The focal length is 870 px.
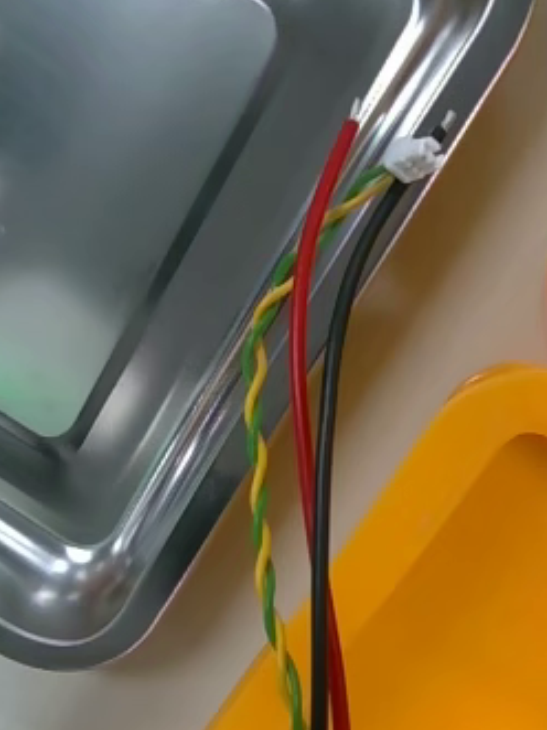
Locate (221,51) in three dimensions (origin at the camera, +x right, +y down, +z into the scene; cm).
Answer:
(-1.4, -8.6, 25.9)

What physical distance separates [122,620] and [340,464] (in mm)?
81

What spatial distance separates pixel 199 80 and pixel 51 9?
46 mm

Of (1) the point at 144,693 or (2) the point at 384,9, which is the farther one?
(1) the point at 144,693

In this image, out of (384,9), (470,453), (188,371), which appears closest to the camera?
(470,453)

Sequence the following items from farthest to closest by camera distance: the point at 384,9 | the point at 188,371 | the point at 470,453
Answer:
the point at 188,371, the point at 384,9, the point at 470,453

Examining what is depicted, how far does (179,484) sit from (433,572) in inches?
3.27

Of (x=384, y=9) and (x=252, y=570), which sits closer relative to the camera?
(x=384, y=9)

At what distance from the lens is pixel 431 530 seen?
19.7 cm

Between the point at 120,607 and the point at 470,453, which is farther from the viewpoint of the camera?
the point at 120,607

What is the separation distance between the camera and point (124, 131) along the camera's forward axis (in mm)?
267

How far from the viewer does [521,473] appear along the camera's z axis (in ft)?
0.84

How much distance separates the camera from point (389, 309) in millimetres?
259

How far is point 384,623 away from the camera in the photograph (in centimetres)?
27.0

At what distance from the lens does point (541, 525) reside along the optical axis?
257 millimetres

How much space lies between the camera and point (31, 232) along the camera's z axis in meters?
0.28

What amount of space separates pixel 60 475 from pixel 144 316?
2.34 inches

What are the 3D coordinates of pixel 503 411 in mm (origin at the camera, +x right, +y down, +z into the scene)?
(51, 10, 191)

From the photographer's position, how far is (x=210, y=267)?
0.877 feet

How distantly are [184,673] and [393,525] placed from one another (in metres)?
0.13

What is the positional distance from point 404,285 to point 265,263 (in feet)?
0.14

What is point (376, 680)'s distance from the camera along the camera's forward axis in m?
0.27

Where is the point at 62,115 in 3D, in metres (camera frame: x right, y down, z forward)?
(-0.060, -0.070, 0.270)
